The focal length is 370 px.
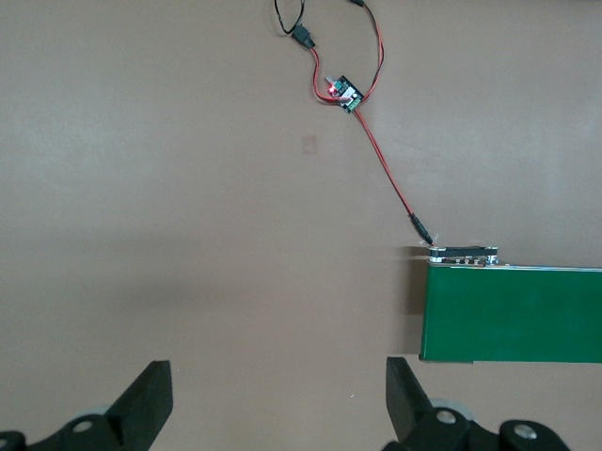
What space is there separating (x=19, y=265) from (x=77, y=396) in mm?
242

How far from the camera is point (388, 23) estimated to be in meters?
0.561

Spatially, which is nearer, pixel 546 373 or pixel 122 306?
pixel 122 306

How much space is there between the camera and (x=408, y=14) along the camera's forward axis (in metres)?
0.561

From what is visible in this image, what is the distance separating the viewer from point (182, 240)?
0.592 meters

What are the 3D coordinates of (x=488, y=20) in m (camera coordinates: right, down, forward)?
(0.290, -0.329, 0.566)

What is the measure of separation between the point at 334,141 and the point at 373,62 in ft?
0.447

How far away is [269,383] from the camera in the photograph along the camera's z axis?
62.9cm

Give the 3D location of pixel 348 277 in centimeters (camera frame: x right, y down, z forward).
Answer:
(7.4, 8.0, 61.1)

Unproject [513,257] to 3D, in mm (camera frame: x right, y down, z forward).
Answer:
(356, 48, 616)

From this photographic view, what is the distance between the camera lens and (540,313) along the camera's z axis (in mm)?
556

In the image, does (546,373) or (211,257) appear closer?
(211,257)

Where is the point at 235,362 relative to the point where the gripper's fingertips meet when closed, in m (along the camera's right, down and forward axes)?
(-0.107, 0.165, 0.457)

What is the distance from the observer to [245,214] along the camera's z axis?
23.28 inches

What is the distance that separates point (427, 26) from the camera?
0.564 metres

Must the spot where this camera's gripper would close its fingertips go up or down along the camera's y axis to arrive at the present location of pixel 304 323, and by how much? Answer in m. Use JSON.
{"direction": "down", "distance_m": 0.097}

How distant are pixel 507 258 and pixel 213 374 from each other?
0.538 m

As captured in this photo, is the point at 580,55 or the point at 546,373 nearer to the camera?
the point at 580,55

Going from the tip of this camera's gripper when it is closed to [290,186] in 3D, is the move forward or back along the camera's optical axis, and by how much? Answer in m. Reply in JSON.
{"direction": "forward", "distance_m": 0.424}

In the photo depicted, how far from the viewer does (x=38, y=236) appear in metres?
0.582

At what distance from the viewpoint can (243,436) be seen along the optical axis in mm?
639

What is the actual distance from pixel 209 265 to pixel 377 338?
0.312 metres

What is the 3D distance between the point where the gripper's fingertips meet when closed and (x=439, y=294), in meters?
0.443

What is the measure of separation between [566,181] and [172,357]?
2.379 ft

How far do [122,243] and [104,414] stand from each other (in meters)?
0.531
